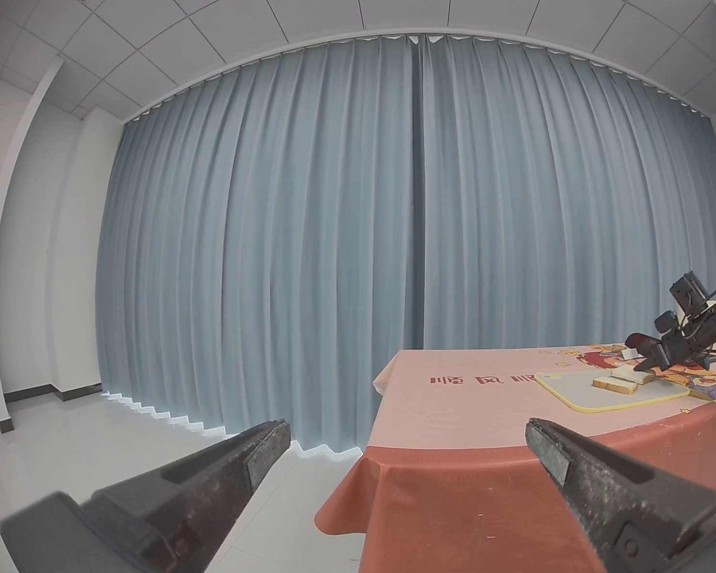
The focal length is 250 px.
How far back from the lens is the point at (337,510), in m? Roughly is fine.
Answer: Estimated at 0.2 metres.
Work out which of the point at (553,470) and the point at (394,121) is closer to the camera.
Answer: That would be the point at (553,470).
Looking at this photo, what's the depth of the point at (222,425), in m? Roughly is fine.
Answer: 1.5 metres or so.
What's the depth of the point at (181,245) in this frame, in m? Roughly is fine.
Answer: 1.6 metres or so.
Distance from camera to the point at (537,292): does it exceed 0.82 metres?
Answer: Yep.
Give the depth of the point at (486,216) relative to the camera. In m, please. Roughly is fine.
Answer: Depth: 1.2 metres.
